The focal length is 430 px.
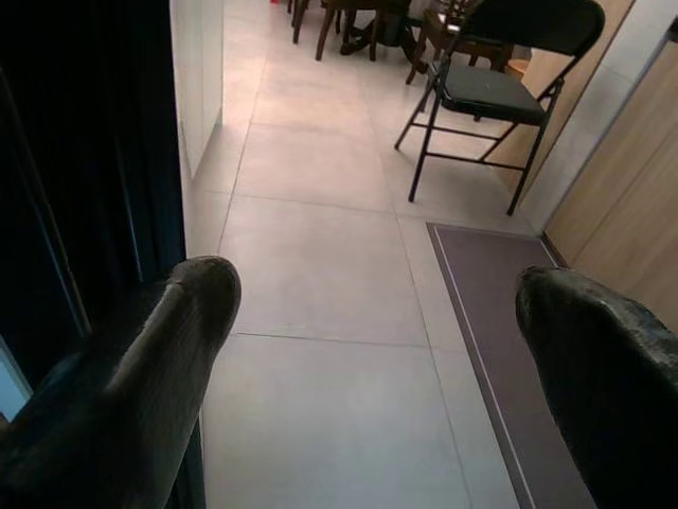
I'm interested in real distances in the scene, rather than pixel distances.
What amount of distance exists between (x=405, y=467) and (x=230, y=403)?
371 mm

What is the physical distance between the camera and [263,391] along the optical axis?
90.1 centimetres

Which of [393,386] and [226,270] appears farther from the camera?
[393,386]

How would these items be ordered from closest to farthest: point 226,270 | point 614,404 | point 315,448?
point 614,404, point 226,270, point 315,448

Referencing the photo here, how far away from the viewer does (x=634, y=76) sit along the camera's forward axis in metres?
1.197

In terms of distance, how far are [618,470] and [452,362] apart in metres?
1.002

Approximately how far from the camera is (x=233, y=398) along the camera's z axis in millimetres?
882

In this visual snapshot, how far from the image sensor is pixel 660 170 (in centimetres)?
110.2

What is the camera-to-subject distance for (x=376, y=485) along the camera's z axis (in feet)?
2.667

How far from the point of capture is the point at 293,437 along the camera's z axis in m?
0.849

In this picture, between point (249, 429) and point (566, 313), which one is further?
point (249, 429)

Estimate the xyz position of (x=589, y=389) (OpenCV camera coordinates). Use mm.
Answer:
(43, 24, 74)

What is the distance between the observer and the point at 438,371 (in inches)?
39.05

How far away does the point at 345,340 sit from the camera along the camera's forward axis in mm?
1015

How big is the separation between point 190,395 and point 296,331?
0.952 metres

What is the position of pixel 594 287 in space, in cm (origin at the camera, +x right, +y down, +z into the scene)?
(4.7, 0.7, 7.9)

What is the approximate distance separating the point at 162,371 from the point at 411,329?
3.405ft
